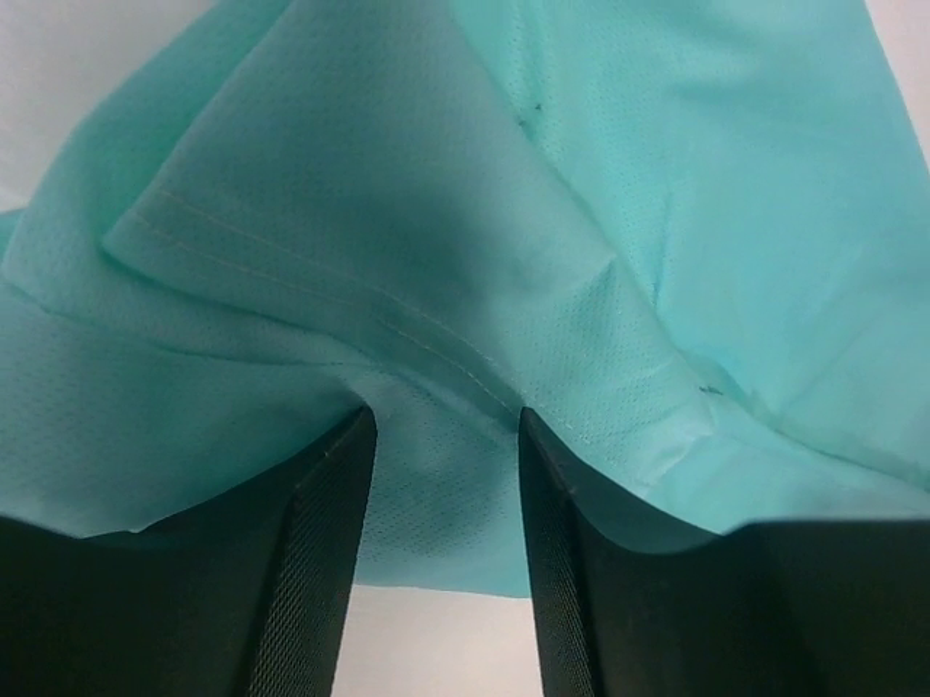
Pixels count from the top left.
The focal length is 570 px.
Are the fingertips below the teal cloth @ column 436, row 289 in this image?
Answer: yes
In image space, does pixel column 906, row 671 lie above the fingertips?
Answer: no
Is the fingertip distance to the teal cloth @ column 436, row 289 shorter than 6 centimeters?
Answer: yes
